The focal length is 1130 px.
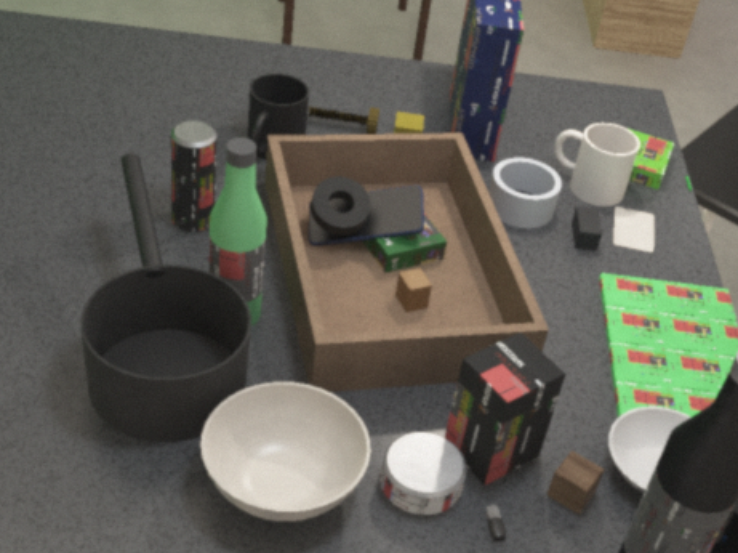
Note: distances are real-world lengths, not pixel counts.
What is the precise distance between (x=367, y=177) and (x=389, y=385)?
37.1 centimetres

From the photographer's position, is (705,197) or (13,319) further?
(705,197)

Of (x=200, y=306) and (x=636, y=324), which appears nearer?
(x=200, y=306)

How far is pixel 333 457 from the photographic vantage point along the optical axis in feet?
3.770

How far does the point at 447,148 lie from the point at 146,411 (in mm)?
589

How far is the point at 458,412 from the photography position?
115.5 centimetres

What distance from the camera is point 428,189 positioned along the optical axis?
60.37 inches

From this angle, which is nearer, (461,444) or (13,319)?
(461,444)

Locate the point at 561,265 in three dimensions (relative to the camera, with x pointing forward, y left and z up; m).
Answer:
(1.448, -0.247, 0.014)

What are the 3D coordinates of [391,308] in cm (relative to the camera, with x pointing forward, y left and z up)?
(134.5, -2.7, -3.8)

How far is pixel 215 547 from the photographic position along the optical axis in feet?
3.509

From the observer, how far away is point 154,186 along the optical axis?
4.843ft

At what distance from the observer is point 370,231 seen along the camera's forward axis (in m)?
1.397

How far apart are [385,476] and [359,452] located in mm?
35

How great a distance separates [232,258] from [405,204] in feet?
0.900

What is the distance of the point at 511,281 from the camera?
131.5 cm

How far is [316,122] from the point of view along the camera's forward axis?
1630 millimetres

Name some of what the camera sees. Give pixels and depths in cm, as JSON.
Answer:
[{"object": "box", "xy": [650, 161], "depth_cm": 160.6}, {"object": "book", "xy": [669, 345], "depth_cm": 133.9}]
